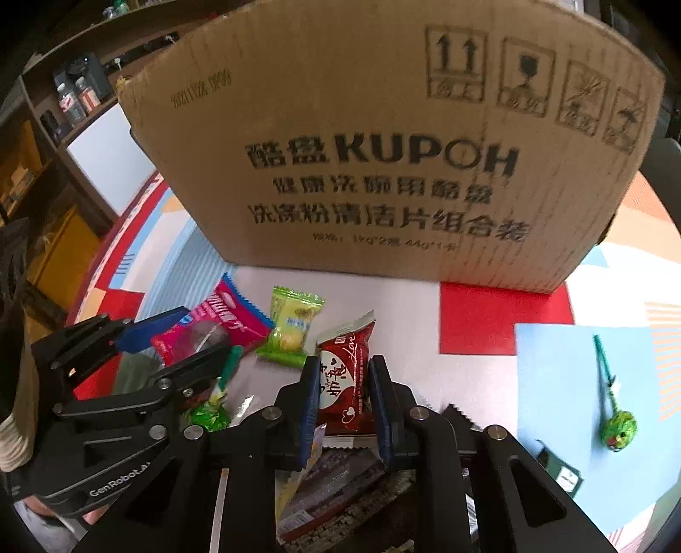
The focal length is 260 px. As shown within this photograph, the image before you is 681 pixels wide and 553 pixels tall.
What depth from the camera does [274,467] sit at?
60 mm

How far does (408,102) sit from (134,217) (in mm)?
401

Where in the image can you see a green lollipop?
[617, 430]

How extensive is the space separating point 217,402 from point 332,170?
0.128 meters

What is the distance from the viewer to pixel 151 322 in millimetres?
131

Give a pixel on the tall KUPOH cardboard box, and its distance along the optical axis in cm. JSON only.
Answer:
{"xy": [383, 162], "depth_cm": 8.4}

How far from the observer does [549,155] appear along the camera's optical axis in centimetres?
5.8

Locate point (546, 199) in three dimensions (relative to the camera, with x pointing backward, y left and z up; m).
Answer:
(-0.073, -0.078, 0.036)

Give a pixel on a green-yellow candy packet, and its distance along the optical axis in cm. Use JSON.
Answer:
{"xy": [292, 328], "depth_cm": 14.0}

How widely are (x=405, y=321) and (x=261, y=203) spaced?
3.87 inches

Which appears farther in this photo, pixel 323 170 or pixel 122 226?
pixel 122 226

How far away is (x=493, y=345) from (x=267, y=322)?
0.124 m

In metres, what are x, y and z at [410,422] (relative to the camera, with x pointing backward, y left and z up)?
(-0.072, -0.021, -0.040)

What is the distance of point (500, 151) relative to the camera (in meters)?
0.066

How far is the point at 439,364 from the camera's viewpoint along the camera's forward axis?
5.02 inches

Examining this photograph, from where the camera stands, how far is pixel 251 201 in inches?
4.58

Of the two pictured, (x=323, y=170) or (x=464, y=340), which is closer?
(x=323, y=170)

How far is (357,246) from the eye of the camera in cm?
13.3

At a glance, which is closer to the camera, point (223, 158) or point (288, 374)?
point (223, 158)

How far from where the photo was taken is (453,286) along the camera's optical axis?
0.483ft
